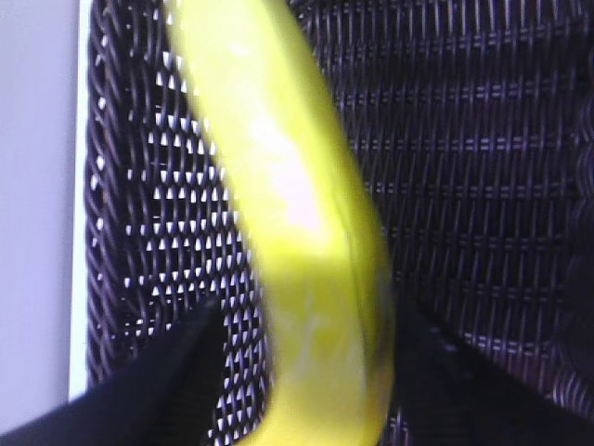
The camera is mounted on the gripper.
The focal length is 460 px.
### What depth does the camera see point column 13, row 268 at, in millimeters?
315 millimeters

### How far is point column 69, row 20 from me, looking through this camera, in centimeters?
29.6 centimeters

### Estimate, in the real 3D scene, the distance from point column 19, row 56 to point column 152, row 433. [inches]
12.0 inches

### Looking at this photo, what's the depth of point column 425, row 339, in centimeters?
9.4 centimeters

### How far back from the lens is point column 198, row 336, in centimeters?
9.6 centimeters

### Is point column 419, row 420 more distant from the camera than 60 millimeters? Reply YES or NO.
YES

